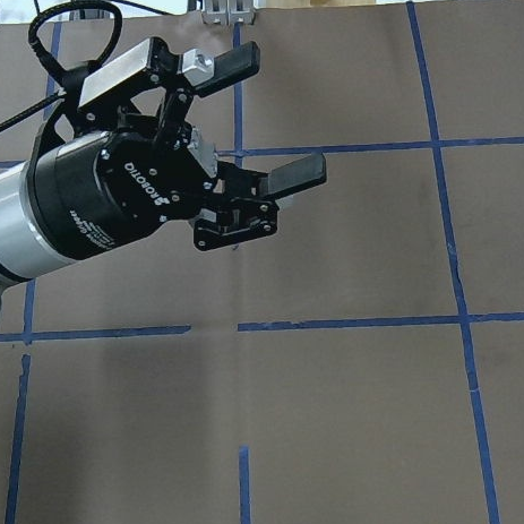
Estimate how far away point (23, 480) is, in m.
0.828
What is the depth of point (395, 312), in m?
0.879
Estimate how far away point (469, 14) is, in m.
1.052
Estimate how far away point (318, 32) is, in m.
1.049
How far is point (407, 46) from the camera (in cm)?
103.6
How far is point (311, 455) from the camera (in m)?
0.821
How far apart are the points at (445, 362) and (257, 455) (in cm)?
22.8
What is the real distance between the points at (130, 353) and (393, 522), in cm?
33.1
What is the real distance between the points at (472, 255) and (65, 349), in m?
0.475
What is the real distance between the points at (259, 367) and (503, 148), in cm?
41.1
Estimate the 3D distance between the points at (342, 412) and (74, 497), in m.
0.293
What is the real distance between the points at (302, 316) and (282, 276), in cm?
5.4
